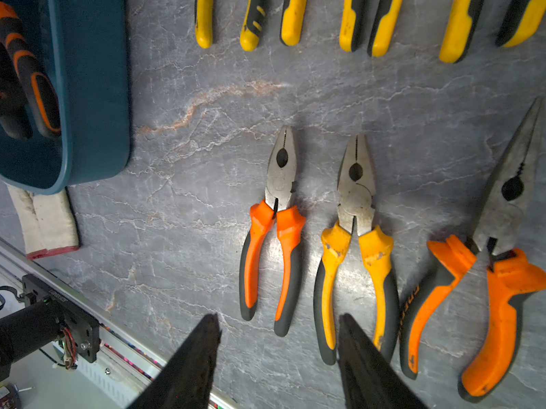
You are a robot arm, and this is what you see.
To put the dark teal storage box at (74,30) at the pliers at (515,278), which way in the frame must it move? Answer with up or down.
Down
With the wrist camera held in place, toward which side should the dark teal storage box at (74,30) be moved to centre it horizontally in the image?
Right
is the pliers at (515,278) left of the gripper?
Nope
If the robot picked up the dark teal storage box at (74,30) and set it down at the pliers at (515,278), would the object move farther from the camera or closer to the camera?
Closer
